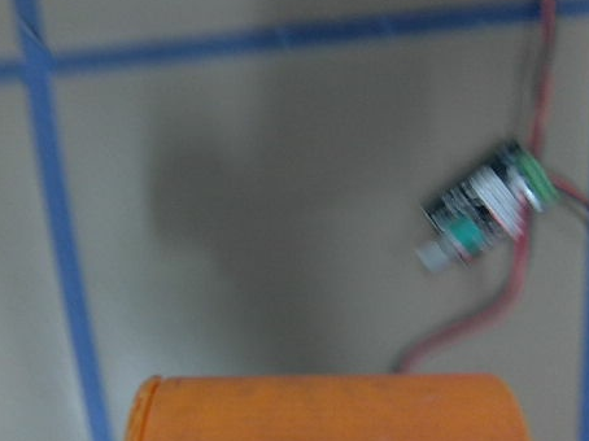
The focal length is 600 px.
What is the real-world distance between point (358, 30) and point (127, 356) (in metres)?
0.177

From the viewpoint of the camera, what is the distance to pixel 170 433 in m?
0.122

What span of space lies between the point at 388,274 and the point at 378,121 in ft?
0.228

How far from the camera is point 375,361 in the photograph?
28.8cm

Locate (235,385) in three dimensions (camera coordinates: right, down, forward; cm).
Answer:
(-1.4, 3.8, 13.6)

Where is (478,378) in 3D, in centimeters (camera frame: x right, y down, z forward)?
(4.3, 3.7, 14.0)

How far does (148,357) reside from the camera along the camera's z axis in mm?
273

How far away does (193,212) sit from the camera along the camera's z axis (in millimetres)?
264

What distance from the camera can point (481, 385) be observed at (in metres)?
0.136

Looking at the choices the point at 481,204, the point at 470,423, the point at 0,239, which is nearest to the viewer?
the point at 470,423

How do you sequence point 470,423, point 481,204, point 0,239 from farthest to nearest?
point 481,204
point 0,239
point 470,423

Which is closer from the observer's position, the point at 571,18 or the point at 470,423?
the point at 470,423

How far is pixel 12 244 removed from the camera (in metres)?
0.256

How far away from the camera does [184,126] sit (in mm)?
257

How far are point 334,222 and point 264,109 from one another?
5.9cm

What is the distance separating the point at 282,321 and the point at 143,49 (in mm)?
133

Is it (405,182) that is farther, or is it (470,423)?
(405,182)

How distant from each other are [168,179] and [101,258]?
46mm

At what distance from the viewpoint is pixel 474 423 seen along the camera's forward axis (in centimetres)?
12.5

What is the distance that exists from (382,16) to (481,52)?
0.047 metres

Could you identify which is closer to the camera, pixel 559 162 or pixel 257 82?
pixel 257 82

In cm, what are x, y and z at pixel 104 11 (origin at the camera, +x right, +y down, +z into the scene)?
(-7.7, -8.5, 24.6)

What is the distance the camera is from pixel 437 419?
12.5 cm
